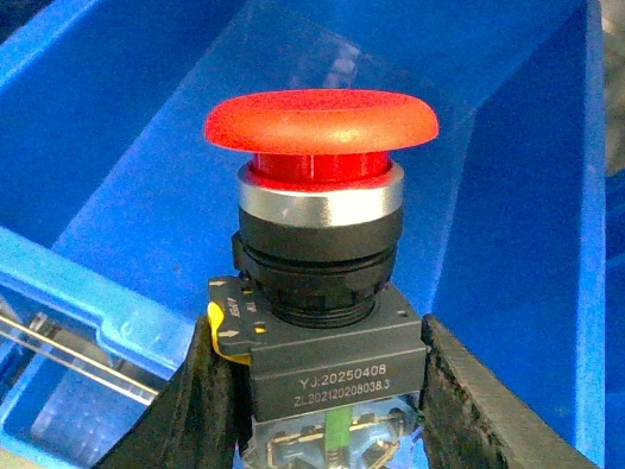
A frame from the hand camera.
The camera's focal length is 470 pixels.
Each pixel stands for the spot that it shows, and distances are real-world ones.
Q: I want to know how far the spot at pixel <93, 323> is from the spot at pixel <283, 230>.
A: Somewhere around 146 millimetres.
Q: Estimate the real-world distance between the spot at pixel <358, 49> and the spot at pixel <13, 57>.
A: Best guess: 424 millimetres.
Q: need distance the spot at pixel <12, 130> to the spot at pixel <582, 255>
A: It's about 322 millimetres.
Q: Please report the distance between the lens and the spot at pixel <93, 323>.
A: That's 187 millimetres.
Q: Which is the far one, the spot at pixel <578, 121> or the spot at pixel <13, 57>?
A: The spot at pixel <578, 121>, by depth.
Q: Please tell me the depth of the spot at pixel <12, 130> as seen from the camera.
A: 230 millimetres from the camera.
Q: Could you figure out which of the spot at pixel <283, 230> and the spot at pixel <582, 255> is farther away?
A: The spot at pixel <582, 255>.
